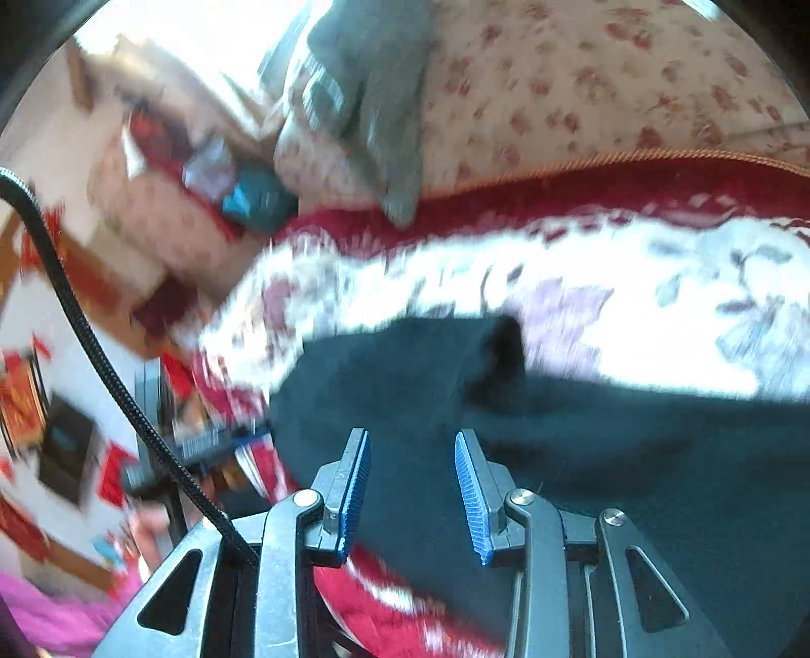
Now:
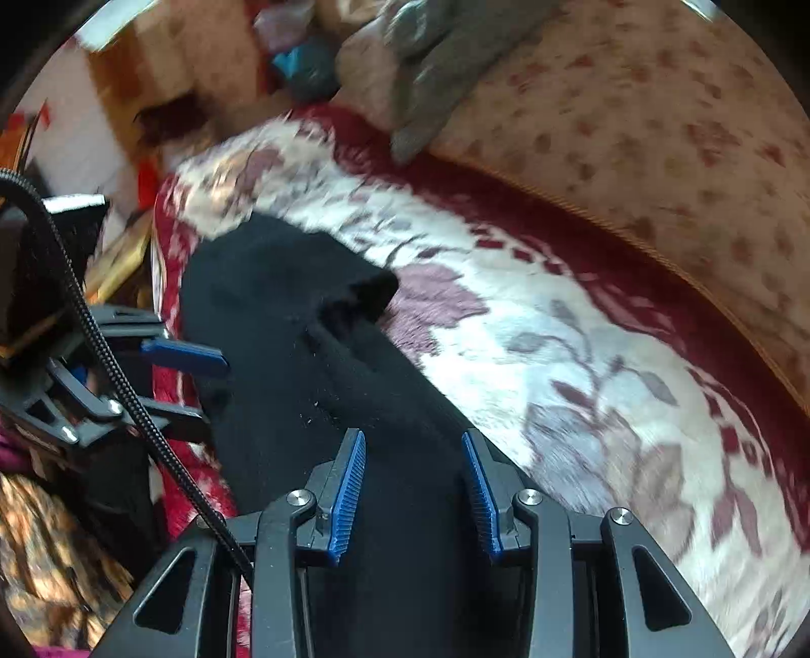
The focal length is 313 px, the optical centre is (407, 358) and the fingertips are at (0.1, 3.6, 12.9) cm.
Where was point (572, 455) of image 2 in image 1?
[774, 354]
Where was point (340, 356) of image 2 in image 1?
[523, 425]
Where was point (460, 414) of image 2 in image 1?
[680, 396]
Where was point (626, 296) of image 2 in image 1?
[686, 202]
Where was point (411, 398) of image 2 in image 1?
[634, 416]
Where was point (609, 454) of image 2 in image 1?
[792, 331]
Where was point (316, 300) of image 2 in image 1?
[450, 387]
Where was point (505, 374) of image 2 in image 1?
[676, 329]
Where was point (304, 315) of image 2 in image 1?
[445, 413]
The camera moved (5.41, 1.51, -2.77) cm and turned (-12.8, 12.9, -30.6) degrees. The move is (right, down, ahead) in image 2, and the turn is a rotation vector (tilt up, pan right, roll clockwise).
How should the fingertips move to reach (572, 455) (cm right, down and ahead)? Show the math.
Match in image 1: (774, 354)
Lens distortion: too large to triangulate
Depth by eye ≈ 13.7 cm
Right of the camera ≈ 8.3 cm
Down from the camera ≈ 4.9 cm
From the fingertips = (right, down, depth) − fingertips = (8.3, 4.9, 13.7) − (0.1, 3.6, 12.9) = (8.2, 1.3, 0.8) cm
Is that point where the fingertips would close? no
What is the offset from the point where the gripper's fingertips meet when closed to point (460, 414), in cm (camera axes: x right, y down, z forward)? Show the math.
Match in image 1: (680, 396)
Lens distortion: too large to triangulate
Depth by eye ≈ 15.4 cm
Right of the camera = (x − centre x) × depth / focal length = (460 − 407) × 15.4 / 313 = 2.6 cm
Down from the camera = (y − centre y) × depth / focal length = (414 − 358) × 15.4 / 313 = 2.8 cm
From the fingertips = (right, down, depth) − fingertips = (2.6, 2.8, 15.4) − (0.1, 3.6, 12.9) = (2.5, -0.8, 2.5) cm
Is that point where the fingertips would close? no
